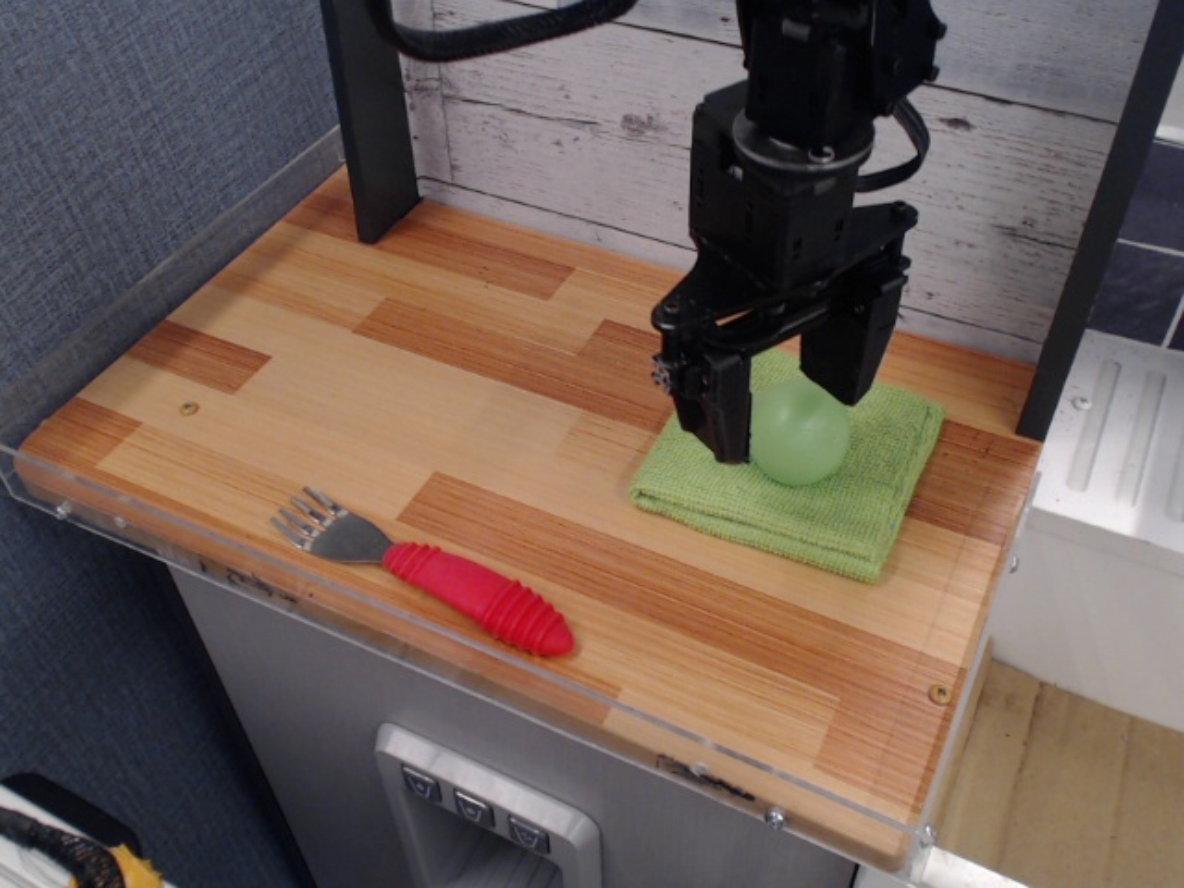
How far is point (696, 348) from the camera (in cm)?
34.3
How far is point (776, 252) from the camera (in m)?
0.332
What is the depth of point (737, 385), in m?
0.348
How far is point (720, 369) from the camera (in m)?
0.339
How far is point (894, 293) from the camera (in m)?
0.368
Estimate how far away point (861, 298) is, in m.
0.370
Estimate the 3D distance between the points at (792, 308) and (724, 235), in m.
0.033
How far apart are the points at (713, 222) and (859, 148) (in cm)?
5.7
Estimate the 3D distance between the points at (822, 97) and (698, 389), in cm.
9.6
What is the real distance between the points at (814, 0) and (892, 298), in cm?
10.7
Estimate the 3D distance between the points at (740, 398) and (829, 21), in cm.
11.5
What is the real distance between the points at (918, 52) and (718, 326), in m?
0.095
